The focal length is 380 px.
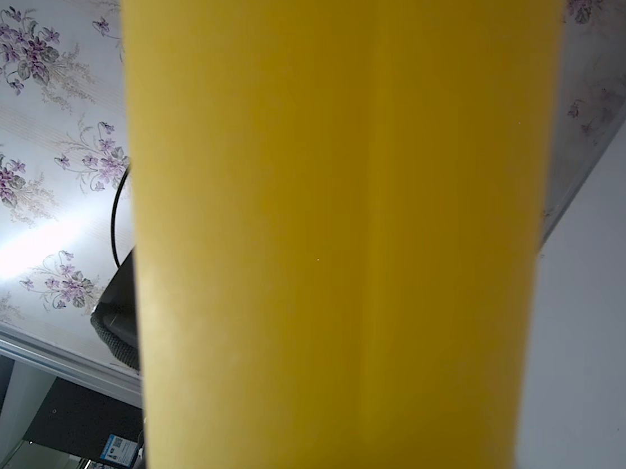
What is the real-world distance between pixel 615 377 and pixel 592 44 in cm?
47.6

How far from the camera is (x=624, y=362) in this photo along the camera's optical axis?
431 mm

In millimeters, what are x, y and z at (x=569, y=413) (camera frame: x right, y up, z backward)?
(303, -198, -464)

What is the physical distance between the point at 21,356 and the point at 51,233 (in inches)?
9.11

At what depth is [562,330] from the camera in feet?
1.69

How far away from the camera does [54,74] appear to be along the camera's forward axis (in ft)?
1.90

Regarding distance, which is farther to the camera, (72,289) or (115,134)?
(72,289)

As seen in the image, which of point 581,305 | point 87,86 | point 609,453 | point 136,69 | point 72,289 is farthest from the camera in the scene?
point 72,289

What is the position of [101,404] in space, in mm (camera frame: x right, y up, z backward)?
(-479, -357, -845)

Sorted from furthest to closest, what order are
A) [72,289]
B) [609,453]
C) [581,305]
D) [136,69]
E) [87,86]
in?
[72,289]
[87,86]
[581,305]
[609,453]
[136,69]

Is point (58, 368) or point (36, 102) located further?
point (58, 368)

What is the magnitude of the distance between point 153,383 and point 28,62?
2.353 feet

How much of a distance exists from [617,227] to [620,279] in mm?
71

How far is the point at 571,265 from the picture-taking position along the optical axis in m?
0.54

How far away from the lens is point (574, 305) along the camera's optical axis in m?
0.52

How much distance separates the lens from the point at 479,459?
6.3 centimetres

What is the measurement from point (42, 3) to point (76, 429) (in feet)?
2.54

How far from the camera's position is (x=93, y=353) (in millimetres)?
732

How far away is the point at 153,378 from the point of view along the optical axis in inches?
2.37

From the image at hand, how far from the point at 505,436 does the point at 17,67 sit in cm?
76.3

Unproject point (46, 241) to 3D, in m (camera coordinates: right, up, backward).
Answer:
(-0.478, -0.011, -0.661)

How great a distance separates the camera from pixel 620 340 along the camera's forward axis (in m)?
0.44

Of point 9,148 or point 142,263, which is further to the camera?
point 9,148
